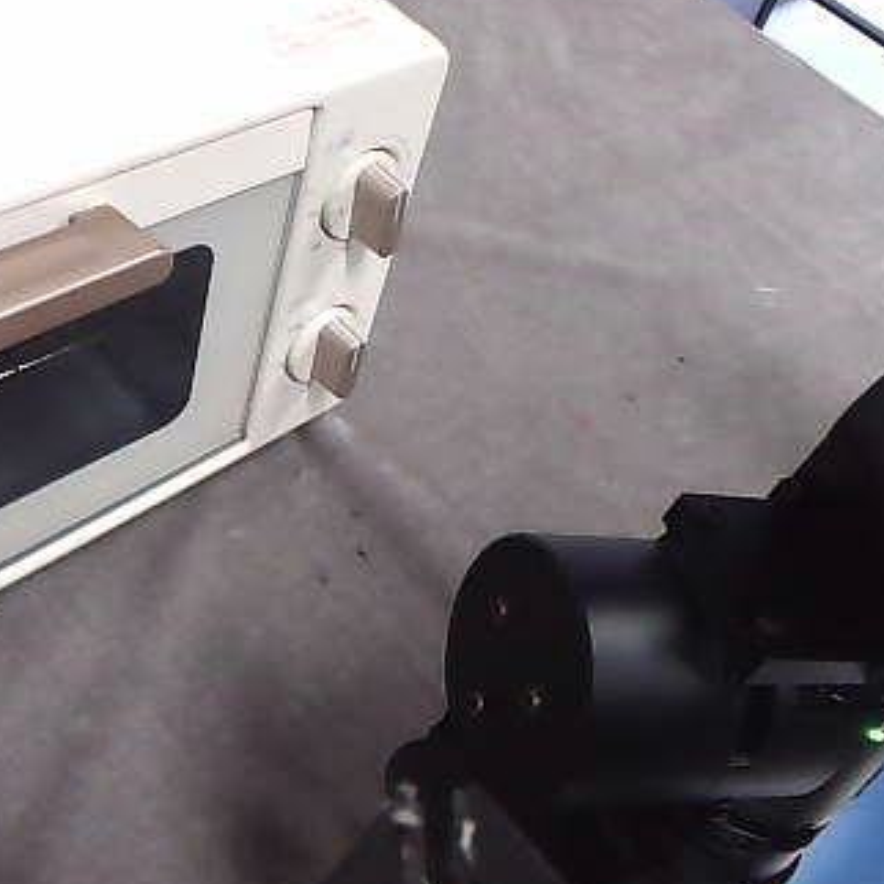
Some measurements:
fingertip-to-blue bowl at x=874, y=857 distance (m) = 0.40
